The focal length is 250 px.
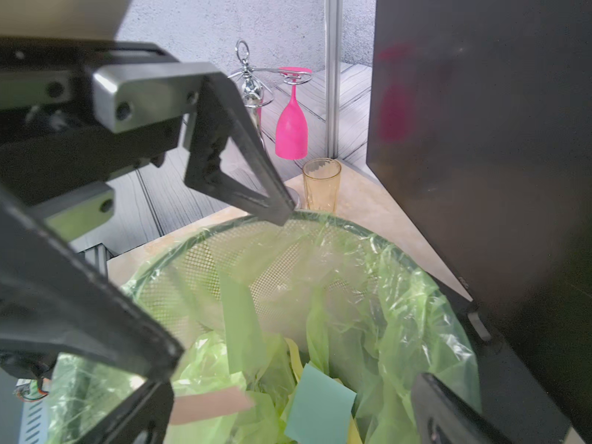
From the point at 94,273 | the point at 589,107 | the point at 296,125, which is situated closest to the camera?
the point at 94,273

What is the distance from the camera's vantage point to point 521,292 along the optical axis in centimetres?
19.5

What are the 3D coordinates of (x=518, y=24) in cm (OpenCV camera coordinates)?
(14.7, -12.1, 17.1)

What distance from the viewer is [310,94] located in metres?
0.698

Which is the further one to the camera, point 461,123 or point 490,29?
point 461,123

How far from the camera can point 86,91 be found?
3.68 inches

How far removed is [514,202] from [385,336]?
0.449ft

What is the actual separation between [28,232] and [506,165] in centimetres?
26.3

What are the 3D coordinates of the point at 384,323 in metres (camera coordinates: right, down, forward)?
(0.069, 0.075, 0.192)

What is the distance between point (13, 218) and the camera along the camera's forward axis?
0.178ft

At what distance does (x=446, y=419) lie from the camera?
70 millimetres

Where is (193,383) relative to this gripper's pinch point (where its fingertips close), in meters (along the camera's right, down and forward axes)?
(-0.070, 0.050, 0.073)

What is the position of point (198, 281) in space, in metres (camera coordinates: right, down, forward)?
(-0.090, 0.052, 0.229)

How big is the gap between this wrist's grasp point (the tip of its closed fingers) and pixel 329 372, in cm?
27.0

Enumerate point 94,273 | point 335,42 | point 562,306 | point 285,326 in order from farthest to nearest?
point 335,42
point 285,326
point 562,306
point 94,273

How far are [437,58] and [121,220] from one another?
66.2cm

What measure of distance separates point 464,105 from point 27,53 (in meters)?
0.275

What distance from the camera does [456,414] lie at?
2.68 inches

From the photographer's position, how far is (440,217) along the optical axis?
0.902 ft

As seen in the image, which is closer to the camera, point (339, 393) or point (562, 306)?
point (562, 306)

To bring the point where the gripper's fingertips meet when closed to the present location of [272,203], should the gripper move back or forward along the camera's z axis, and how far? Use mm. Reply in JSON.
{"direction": "forward", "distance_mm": 53}

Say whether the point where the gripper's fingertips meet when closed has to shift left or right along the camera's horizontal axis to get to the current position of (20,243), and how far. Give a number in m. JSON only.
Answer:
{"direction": "left", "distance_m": 0.062}

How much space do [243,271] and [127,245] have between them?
20.66 inches

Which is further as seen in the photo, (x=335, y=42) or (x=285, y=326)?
(x=335, y=42)

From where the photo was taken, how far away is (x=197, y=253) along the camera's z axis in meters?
0.220

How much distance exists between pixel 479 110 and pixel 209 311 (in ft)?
0.956

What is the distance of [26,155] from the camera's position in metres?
0.085
